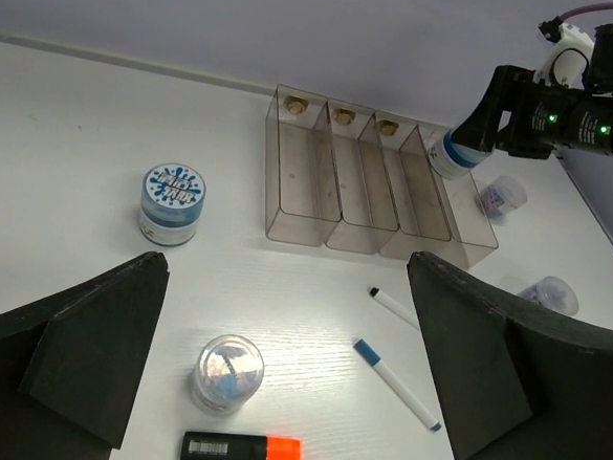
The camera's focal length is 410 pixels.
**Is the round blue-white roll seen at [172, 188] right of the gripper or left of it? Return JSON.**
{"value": "left"}

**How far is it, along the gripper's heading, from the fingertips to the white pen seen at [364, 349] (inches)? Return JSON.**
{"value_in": 3.5}

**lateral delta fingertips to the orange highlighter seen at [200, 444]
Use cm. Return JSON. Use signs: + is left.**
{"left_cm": 8.1}

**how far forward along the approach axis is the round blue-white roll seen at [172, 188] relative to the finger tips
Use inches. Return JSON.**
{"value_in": 8.0}

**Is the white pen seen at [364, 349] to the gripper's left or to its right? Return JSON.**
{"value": "right"}

